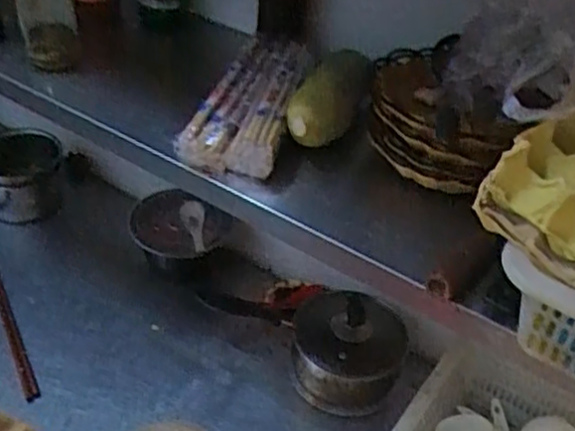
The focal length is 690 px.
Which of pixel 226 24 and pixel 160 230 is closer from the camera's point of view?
pixel 226 24

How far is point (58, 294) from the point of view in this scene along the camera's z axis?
108.6 cm

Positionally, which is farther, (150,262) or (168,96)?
(150,262)

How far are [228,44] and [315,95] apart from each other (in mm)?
237

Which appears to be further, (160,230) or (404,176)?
(160,230)

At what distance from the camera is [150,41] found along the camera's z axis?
89.5 cm

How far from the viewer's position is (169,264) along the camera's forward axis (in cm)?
107.3

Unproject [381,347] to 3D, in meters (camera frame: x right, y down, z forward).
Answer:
(0.127, 0.177, 0.937)

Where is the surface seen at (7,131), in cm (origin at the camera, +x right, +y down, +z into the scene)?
(-51.6, -15.5, 126.1)

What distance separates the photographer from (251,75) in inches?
29.93

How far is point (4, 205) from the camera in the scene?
3.768 feet

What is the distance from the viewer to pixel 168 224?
43.56 inches

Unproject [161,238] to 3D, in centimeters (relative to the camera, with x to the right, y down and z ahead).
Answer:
(-20.0, 3.7, 109.3)

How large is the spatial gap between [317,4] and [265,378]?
51.9 centimetres

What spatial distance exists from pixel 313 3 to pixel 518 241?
1.346ft

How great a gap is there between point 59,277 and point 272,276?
13.69 inches

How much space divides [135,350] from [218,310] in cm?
13.5

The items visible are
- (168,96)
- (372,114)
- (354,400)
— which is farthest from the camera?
(354,400)

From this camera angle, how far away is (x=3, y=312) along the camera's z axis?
1040 millimetres

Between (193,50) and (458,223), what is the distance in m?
0.452

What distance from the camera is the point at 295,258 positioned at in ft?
3.445

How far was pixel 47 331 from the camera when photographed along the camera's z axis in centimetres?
103.6

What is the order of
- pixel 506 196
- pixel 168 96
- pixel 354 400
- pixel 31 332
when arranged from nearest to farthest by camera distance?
pixel 506 196
pixel 168 96
pixel 354 400
pixel 31 332
